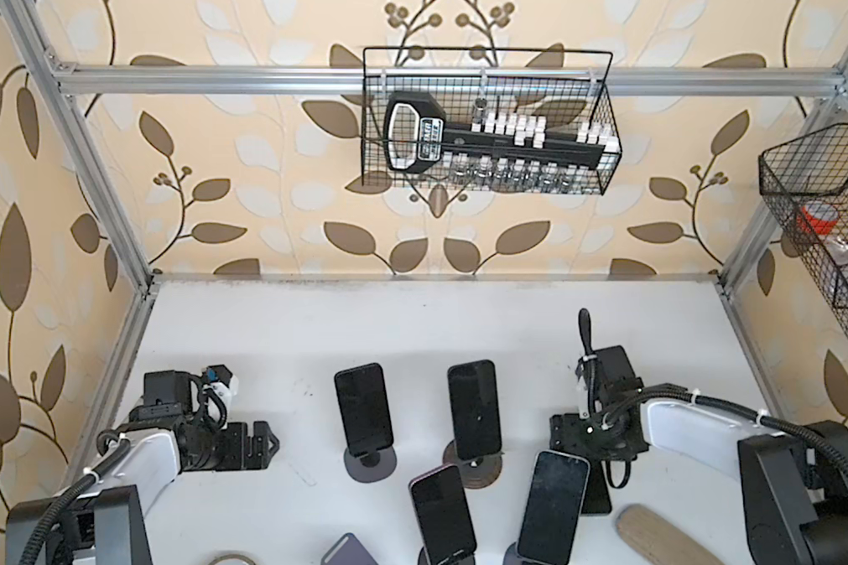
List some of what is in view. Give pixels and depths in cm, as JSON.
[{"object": "black smartphone", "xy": [555, 497], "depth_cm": 80.9}, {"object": "black smartphone", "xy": [364, 389], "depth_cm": 87.5}, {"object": "black smartphone", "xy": [443, 510], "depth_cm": 76.8}, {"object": "black smartphone", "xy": [472, 384], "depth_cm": 88.2}, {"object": "wooden base phone stand", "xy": [476, 473], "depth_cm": 96.4}]
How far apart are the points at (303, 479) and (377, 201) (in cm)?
51.0
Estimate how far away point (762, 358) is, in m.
1.161
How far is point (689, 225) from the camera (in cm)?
116.0
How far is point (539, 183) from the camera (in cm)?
90.0
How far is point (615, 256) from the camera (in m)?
1.229
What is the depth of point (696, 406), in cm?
64.4
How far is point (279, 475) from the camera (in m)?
0.966
